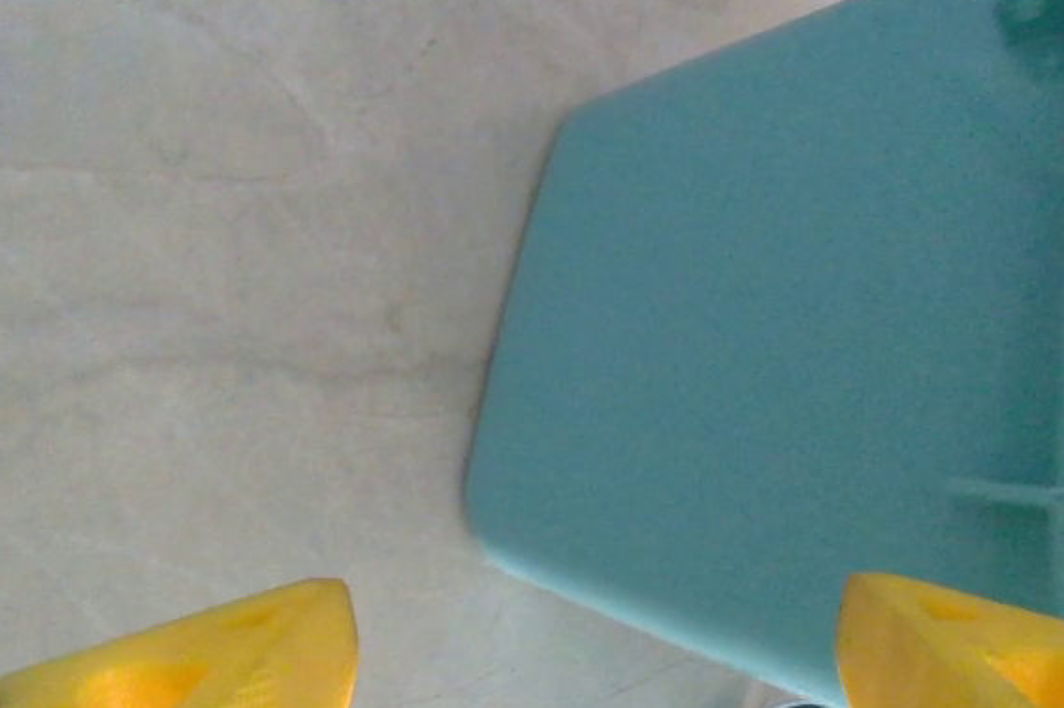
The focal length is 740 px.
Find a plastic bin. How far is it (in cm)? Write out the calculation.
Pixel: (835, 322)
Edges: (834, 8), (834, 699)
Span in the image = 699 - 8 = 691 px
True span ≈ 16.7 cm
Depth = focal length × true span / span in the image = 740 × 16.7 / 691 = 17.9 cm
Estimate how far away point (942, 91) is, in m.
0.16
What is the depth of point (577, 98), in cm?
28.3
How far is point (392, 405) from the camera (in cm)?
22.2
